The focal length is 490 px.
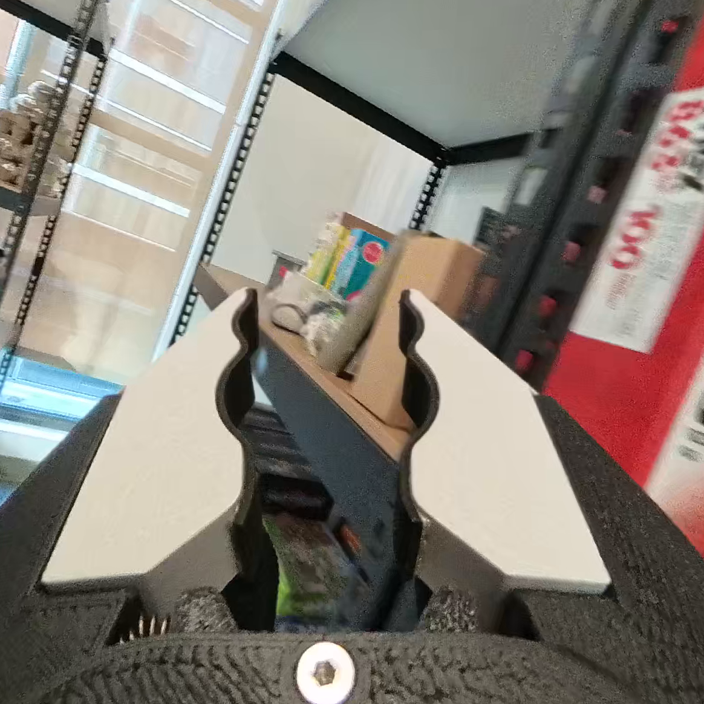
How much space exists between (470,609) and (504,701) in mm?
12

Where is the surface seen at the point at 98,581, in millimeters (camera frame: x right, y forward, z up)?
(-33, 62, -29)

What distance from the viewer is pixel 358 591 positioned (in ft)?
0.96

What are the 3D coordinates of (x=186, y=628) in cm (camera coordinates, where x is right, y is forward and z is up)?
(-2.0, 5.7, -3.2)

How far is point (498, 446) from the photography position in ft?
0.28

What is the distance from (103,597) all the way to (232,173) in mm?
1380

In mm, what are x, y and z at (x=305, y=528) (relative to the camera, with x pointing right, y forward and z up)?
(-74, 725, -259)

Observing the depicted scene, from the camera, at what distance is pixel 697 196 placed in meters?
0.27

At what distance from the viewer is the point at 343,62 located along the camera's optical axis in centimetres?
117.1

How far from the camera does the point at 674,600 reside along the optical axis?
6.4 cm

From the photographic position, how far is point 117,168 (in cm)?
189.0

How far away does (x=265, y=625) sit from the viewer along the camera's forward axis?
50.6 centimetres

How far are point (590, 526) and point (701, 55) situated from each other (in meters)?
0.33

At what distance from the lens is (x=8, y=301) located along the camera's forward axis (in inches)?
72.18

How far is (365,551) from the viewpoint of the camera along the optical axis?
0.30m
